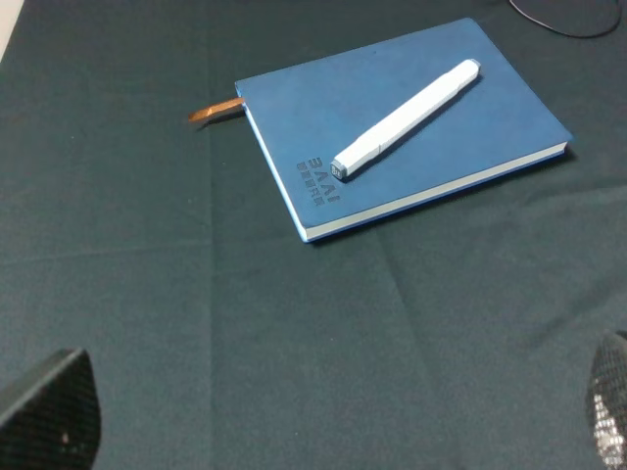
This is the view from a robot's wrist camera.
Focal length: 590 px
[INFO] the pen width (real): 1.8 cm
